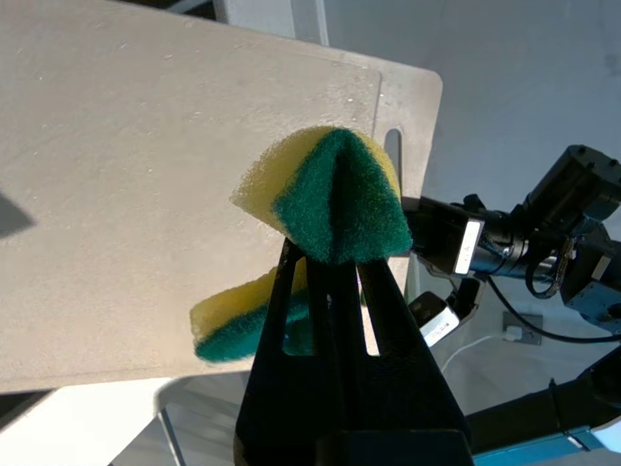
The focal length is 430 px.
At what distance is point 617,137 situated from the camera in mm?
539

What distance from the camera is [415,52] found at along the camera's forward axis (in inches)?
23.43

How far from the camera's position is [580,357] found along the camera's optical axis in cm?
109.5

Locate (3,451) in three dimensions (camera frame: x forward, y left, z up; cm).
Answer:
(30.3, 22.7, -16.2)

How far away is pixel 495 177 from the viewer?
60.9 centimetres

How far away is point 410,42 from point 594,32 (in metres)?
0.208

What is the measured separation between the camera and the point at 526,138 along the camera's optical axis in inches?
22.83

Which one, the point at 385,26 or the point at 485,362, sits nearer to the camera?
the point at 385,26

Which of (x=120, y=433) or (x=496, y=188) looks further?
(x=496, y=188)

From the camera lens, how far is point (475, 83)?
580 mm

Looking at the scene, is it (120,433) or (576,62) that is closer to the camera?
(120,433)

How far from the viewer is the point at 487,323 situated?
45.71 inches

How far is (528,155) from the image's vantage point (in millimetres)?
586

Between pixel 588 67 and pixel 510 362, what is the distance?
2.841 ft

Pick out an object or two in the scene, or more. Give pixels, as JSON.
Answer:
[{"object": "folded sponge", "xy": [328, 196]}]

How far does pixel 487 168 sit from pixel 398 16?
0.239 m

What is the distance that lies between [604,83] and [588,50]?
4.4 cm

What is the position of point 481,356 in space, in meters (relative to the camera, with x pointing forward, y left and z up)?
(1.203, -0.467, -0.339)
